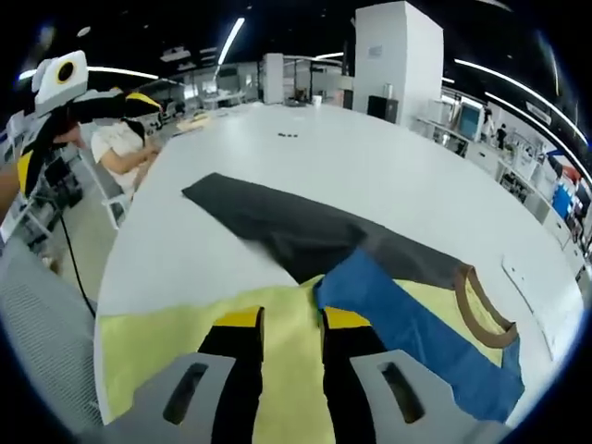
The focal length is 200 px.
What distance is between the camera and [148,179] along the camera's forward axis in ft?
1.268

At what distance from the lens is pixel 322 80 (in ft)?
17.096

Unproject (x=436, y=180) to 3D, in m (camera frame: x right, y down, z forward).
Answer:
(0.355, -0.104, 0.379)

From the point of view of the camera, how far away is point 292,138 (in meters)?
0.563

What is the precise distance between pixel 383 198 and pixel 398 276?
163 mm

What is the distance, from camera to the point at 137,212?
28.3 centimetres

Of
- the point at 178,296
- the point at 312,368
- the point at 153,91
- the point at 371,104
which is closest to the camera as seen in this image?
the point at 312,368

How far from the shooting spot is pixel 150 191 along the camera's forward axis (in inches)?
13.43

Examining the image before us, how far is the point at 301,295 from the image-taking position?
0.163 metres

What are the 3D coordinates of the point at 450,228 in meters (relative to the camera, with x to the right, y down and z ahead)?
(0.266, 0.010, 0.248)

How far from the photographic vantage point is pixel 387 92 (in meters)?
1.973

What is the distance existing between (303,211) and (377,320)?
177 mm

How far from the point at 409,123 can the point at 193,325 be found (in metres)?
2.970

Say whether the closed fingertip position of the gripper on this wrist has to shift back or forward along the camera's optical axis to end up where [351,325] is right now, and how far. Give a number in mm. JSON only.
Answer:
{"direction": "back", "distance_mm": 43}

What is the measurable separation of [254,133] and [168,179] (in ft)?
1.183

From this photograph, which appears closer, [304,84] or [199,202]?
[199,202]

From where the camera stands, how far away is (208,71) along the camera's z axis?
467.4cm

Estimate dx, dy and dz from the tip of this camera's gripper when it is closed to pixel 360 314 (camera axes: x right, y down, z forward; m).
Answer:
(0.051, 0.027, 0.028)

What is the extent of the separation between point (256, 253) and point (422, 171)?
0.455 meters

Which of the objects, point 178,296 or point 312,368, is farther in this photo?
point 178,296

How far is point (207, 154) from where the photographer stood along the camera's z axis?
483 millimetres

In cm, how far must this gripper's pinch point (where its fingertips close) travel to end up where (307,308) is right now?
3.5

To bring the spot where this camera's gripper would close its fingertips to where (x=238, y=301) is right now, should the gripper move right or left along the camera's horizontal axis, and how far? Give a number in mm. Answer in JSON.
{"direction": "left", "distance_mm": 59}

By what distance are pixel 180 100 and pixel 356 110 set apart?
5847 millimetres

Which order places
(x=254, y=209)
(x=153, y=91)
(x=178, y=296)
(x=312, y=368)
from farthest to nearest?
(x=153, y=91) → (x=254, y=209) → (x=178, y=296) → (x=312, y=368)

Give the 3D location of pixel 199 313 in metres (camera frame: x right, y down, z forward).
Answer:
(-0.083, 0.081, 0.150)
